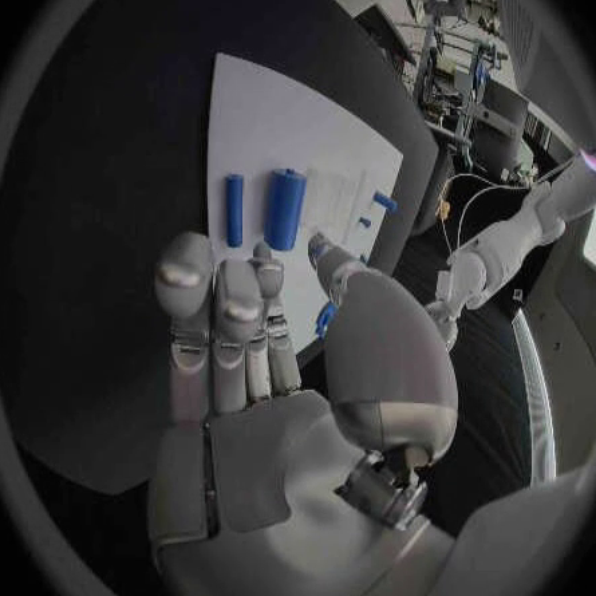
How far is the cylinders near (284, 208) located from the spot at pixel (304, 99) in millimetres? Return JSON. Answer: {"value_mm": 90}
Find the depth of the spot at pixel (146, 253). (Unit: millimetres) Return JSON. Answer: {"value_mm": 117}
